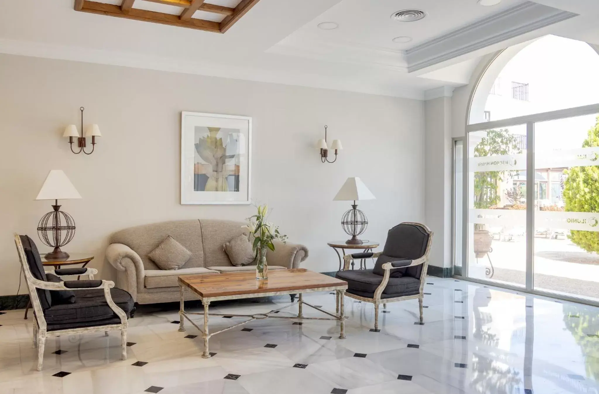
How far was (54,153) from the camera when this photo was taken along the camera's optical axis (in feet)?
19.3

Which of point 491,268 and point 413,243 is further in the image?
point 491,268

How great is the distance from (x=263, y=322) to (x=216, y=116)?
288 cm

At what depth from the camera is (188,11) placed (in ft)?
16.0

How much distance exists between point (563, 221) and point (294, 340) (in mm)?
3961

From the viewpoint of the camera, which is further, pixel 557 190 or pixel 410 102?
pixel 410 102

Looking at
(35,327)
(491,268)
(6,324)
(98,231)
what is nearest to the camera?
(35,327)

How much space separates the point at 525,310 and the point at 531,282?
3.80ft

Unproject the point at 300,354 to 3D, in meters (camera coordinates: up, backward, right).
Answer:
(-1.31, -4.22, 0.01)

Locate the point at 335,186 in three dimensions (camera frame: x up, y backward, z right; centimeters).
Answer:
(15, -763, 55)

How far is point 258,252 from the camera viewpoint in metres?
4.82

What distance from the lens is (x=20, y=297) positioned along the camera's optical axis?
5750 millimetres

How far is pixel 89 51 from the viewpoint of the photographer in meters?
5.99

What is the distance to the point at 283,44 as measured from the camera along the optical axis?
618cm

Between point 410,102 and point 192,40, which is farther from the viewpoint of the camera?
point 410,102

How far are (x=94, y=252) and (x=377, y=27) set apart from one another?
4.26 metres

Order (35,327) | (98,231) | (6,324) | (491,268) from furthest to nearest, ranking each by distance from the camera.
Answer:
(491,268), (98,231), (6,324), (35,327)

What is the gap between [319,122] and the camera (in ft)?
24.6

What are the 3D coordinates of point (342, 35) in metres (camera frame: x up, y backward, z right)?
(1.95, -6.13, 0.52)

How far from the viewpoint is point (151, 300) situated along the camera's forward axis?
18.0 feet

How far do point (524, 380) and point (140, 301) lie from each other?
3808mm

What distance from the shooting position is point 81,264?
5.97 metres

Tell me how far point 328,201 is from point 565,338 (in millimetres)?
3717
